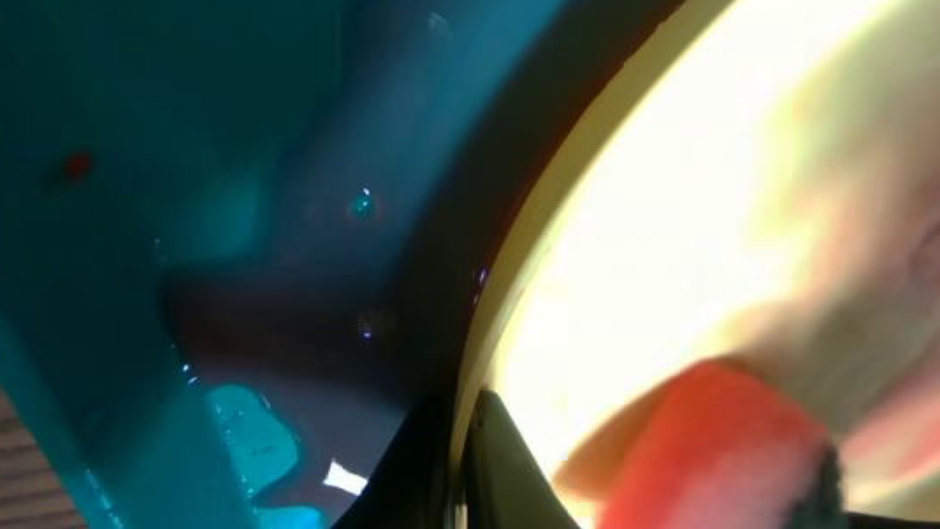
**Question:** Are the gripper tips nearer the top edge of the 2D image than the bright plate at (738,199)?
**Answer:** no

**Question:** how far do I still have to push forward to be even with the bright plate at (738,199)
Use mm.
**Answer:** 11 mm

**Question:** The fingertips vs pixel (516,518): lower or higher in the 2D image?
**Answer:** higher

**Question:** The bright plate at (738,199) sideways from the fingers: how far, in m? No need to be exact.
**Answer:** right: 0.05 m

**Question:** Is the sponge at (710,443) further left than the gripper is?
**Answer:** no

